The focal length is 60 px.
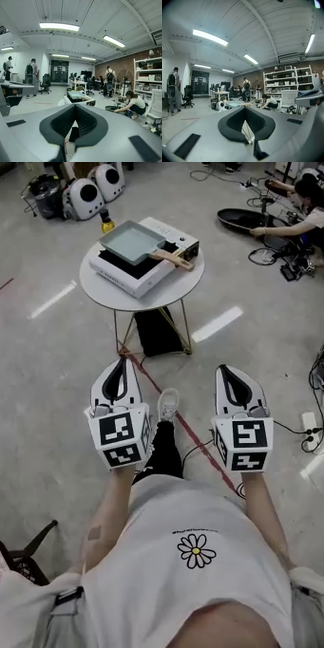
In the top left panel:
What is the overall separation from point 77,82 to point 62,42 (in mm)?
2227

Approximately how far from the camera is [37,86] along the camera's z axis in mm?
2506

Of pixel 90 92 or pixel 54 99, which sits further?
pixel 90 92

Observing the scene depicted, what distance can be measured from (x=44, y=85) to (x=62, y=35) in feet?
8.514

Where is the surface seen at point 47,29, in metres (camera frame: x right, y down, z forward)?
(-1.263, -1.980, 1.470)

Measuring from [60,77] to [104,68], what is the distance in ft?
12.713

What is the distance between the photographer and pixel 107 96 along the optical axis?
294.1 cm

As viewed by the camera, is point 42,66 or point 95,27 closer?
point 95,27

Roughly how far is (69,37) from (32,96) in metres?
3.000

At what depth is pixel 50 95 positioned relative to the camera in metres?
2.506

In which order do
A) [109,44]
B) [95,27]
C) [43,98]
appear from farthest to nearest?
[109,44] → [43,98] → [95,27]

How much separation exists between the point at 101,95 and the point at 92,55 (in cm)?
316.6

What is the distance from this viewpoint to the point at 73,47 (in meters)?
3.192

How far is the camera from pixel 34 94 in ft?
6.784

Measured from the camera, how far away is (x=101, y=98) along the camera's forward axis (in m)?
2.687

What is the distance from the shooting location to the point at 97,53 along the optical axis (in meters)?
3.922

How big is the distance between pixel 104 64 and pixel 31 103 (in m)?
5.451

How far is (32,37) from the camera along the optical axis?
1.663 metres

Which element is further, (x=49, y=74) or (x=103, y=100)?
(x=49, y=74)

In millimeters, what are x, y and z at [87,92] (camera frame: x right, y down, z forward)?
(422, 724, 3507)

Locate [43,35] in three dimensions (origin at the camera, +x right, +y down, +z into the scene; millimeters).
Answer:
(-1638, -2005, 1779)

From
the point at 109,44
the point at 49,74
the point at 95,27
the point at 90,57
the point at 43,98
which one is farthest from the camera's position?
the point at 90,57

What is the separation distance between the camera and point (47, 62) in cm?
376.6
